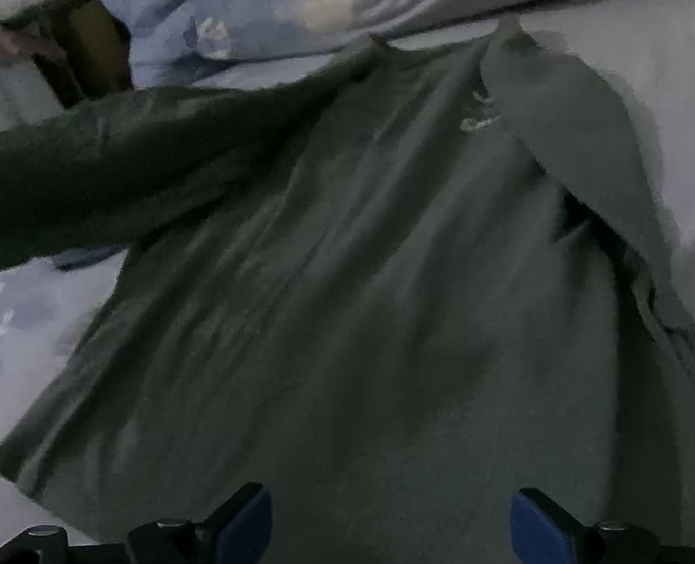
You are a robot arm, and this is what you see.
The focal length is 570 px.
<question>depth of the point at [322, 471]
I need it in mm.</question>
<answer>267 mm</answer>
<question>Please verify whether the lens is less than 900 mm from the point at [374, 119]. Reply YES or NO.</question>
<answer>YES</answer>
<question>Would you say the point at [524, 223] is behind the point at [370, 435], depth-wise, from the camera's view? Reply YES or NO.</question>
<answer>YES</answer>
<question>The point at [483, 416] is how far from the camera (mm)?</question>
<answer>257 mm</answer>
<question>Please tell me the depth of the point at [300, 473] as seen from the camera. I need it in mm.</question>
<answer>270 mm</answer>
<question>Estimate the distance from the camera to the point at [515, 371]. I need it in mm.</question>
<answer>264 mm</answer>
